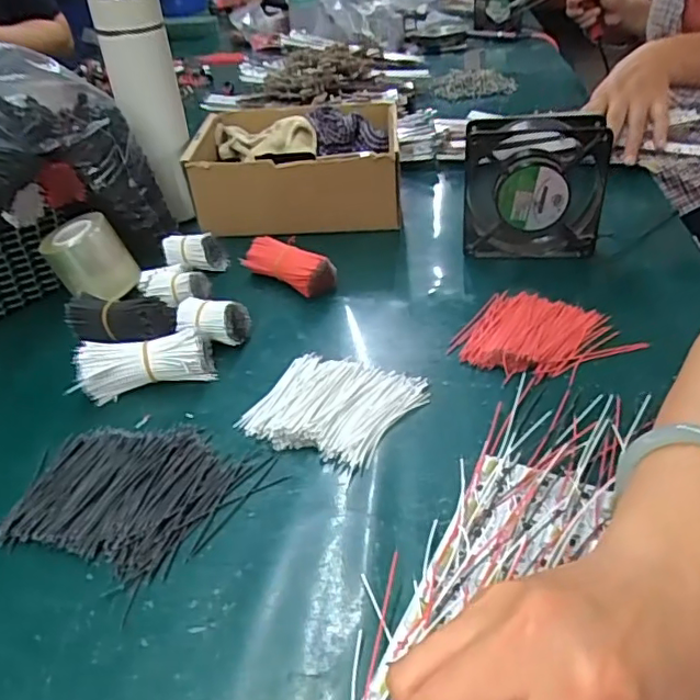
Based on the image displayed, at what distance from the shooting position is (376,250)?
2.041 ft

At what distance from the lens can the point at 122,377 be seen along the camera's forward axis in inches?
17.30

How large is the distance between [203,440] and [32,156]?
0.282 meters

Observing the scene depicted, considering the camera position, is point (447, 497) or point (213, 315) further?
point (213, 315)

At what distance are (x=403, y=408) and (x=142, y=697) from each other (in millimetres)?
224

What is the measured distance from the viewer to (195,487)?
0.368 meters

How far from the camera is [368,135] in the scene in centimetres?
68.6

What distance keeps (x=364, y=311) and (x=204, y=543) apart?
24.8cm

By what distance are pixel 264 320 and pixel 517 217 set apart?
0.247 m

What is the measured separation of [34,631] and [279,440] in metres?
0.164

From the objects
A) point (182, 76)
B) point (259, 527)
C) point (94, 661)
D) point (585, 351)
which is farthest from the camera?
point (182, 76)

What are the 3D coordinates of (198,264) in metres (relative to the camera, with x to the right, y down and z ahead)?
(-0.143, -0.080, 0.580)

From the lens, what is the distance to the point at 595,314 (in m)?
0.491

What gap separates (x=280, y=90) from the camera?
2.803 feet

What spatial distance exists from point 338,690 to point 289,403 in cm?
18.9

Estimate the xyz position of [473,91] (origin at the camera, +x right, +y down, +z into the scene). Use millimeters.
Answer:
(218, -457, 1090)

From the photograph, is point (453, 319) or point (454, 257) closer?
point (453, 319)

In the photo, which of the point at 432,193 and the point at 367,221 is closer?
the point at 367,221

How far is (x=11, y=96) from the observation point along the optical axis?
47.0 cm

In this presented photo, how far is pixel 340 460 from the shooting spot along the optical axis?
379 millimetres

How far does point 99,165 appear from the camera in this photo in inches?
21.47

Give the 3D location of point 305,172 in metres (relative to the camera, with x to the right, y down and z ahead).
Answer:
(-0.042, -0.169, 0.590)

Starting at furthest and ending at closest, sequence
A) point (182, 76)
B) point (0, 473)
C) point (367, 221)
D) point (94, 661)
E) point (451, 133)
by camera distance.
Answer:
point (182, 76) → point (451, 133) → point (367, 221) → point (0, 473) → point (94, 661)
